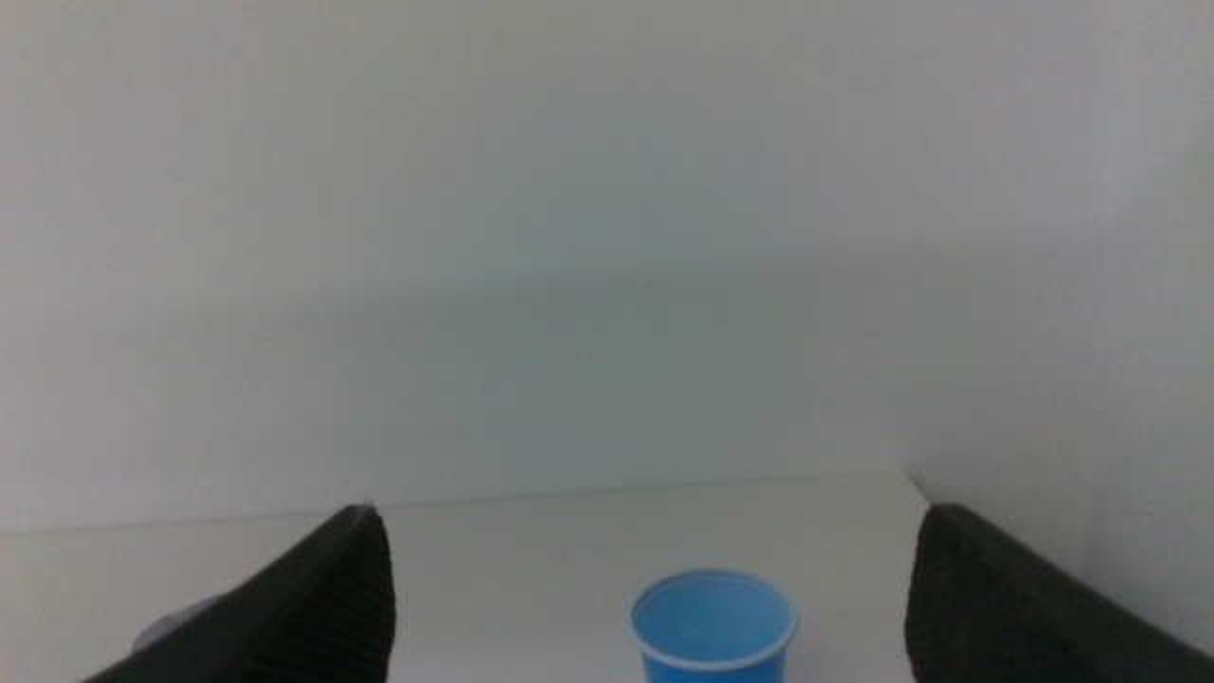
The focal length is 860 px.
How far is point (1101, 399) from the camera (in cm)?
63.6
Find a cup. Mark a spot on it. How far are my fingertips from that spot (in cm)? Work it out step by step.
Where the fingertips would meet: pixel (647, 577), depth ≈ 11.9 cm
Cup: pixel (716, 627), depth ≈ 38.8 cm
Forward = object depth - fingertip depth = 38.8 - 11.9 = 26.9 cm
Right of the fingertips ≈ 4.8 cm
Down from the fingertips ≈ 9.5 cm
Straight-line distance = √(forward² + right² + down²) = √(26.9² + 4.8² + 9.5²) = 28.9 cm
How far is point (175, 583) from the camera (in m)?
0.589
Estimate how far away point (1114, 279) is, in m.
0.610
